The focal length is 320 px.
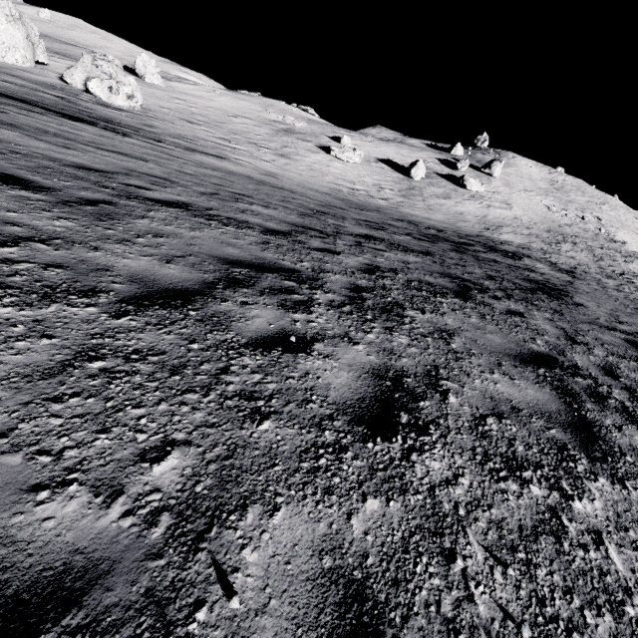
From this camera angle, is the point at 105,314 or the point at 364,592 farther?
the point at 105,314

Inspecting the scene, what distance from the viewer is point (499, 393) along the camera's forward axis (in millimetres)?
3236

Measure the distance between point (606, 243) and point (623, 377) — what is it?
43.1m

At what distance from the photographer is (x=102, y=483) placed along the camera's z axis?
1.36 metres

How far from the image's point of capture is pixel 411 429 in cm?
231

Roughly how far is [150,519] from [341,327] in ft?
8.19

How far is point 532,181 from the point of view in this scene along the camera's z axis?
5659 centimetres

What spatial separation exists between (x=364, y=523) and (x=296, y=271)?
3683 mm

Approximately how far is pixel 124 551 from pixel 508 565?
1728 mm

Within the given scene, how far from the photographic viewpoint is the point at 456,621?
1.31 metres

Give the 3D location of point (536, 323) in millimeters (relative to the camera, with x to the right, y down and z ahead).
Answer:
(4401, 91, 6445)

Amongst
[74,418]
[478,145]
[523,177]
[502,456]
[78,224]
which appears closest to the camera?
[74,418]

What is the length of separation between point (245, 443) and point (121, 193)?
18.7ft

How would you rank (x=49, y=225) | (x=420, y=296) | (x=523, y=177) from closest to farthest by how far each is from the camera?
(x=49, y=225), (x=420, y=296), (x=523, y=177)

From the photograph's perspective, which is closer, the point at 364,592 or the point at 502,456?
the point at 364,592

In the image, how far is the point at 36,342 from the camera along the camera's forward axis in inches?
76.6

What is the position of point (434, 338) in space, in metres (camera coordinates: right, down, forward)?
(1.46, 0.25, 4.04)

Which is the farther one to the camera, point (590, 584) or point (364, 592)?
point (590, 584)

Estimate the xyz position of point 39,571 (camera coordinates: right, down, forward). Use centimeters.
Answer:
(-93, 84, 106)

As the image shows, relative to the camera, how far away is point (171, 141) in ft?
62.0

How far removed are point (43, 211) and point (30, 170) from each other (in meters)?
2.31

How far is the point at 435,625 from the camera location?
50.1 inches

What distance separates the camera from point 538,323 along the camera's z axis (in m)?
6.50
